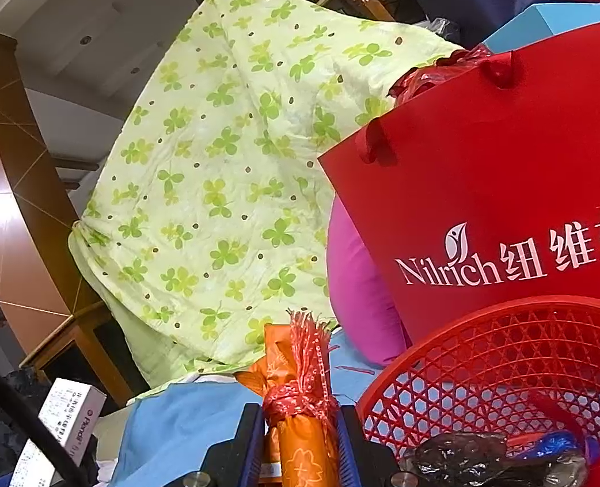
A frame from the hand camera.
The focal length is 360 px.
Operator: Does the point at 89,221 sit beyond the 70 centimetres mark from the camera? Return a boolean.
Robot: true
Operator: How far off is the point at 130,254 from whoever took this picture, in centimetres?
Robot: 123.4
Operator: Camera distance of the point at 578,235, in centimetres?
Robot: 21.4
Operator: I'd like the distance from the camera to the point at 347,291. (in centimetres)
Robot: 59.9
